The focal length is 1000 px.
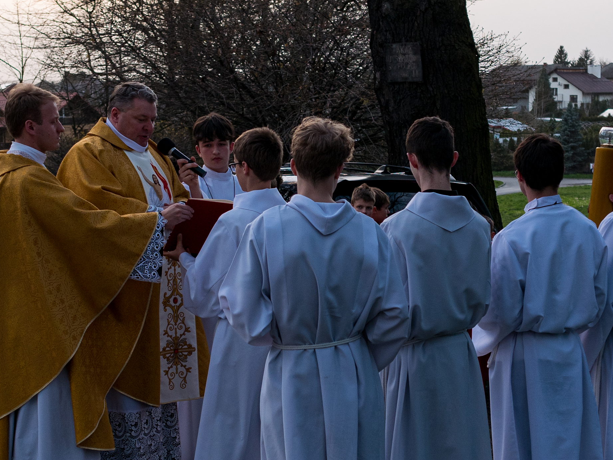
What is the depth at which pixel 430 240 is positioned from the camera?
14.0ft

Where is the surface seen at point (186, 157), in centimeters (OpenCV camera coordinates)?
(-67, -40, 579)

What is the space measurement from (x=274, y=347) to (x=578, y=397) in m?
1.50

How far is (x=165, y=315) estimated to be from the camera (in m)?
6.08

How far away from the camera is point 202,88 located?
615 inches

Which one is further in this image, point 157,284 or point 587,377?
point 157,284

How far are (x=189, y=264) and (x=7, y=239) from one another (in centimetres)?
103

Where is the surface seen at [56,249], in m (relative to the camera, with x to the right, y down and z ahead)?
(-1.33, 0.11, 5.55)

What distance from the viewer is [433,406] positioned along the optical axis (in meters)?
4.30

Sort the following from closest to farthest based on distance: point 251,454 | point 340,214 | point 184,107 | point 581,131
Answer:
point 340,214
point 251,454
point 184,107
point 581,131

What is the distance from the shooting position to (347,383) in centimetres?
397

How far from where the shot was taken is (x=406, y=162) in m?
7.96

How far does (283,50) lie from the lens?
14.8 meters

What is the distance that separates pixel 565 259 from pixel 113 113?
2.92 meters

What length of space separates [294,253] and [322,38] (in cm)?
1109

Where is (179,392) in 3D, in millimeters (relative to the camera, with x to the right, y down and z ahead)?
(-747, 962, 5970)

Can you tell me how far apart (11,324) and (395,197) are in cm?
337

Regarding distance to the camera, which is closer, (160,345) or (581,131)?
(160,345)

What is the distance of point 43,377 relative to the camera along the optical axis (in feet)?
17.5

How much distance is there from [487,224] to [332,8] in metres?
11.1

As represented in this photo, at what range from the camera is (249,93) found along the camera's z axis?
1511cm

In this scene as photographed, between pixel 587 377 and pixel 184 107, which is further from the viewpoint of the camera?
pixel 184 107

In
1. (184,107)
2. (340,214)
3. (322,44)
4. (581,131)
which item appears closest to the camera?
(340,214)
